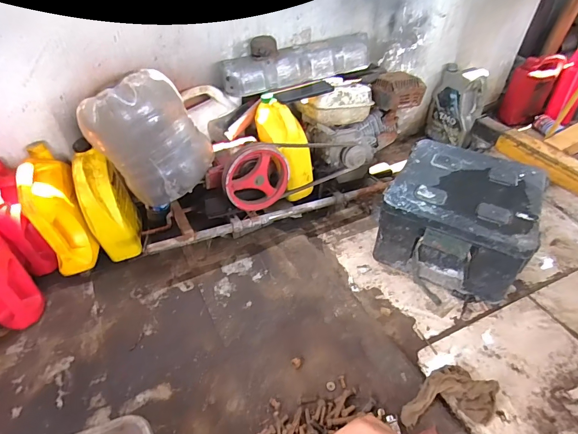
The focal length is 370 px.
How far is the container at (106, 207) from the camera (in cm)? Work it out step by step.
Edges: (75, 141), (132, 258)
Actual span ≈ 38.2 cm
Span in pixels = √((132 − 75)² + (258 − 141)²) = 130 px
Distance from the camera = focal length × actual span ÷ span in pixels = 370 × 38.2 ÷ 130 = 108.7 cm
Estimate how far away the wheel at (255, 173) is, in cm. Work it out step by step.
Edges: (255, 142), (255, 211)
Actual span ≈ 19.5 cm
Span in pixels = 211 − 142 = 69 px
Distance from the camera = focal length × actual span ÷ span in pixels = 370 × 19.5 ÷ 69 = 104.6 cm
